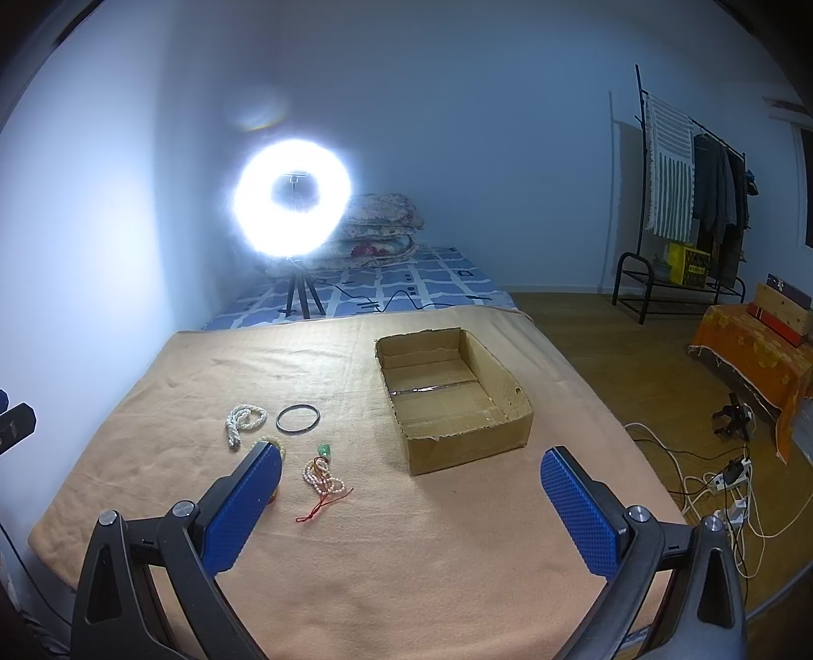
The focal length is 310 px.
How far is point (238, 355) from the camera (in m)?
0.65
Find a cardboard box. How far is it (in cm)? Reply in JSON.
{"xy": [458, 406], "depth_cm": 46.9}
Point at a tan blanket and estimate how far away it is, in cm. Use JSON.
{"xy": [461, 562], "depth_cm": 25.9}
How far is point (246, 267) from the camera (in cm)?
121.5
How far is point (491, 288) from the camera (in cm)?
104.8
